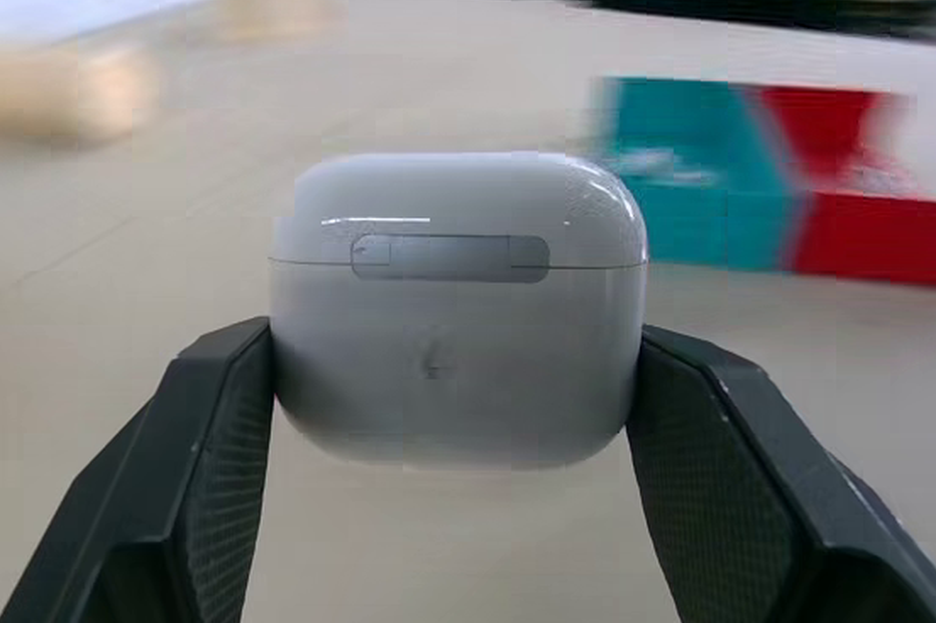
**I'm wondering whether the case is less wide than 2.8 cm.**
Nope

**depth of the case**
The depth is 8.9 cm.

